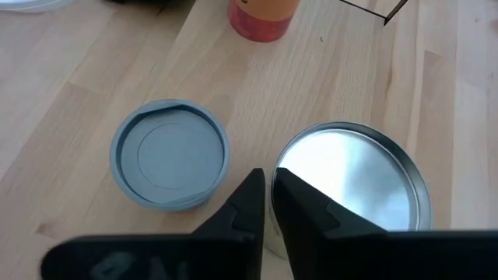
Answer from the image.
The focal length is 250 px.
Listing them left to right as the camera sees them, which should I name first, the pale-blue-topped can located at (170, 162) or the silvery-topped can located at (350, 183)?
the pale-blue-topped can
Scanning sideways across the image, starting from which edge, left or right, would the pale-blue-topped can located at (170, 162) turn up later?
right
